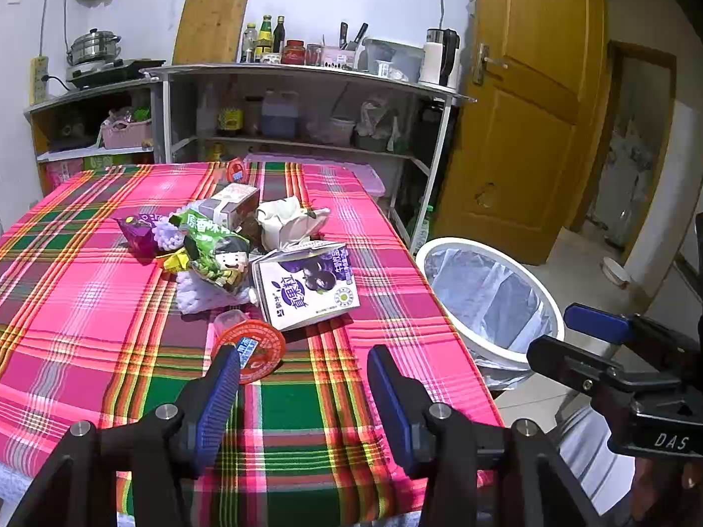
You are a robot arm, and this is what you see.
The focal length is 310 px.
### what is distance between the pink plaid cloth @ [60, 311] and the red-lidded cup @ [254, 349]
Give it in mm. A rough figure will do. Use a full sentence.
The real-world distance between the pink plaid cloth and the red-lidded cup is approximately 196 mm.

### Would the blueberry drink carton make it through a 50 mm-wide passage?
No

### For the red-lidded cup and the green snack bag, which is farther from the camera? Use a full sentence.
Of the red-lidded cup and the green snack bag, the more remote from the camera is the green snack bag.

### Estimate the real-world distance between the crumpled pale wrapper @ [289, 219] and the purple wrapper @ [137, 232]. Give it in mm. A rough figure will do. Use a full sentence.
The real-world distance between the crumpled pale wrapper @ [289, 219] and the purple wrapper @ [137, 232] is approximately 149 mm.

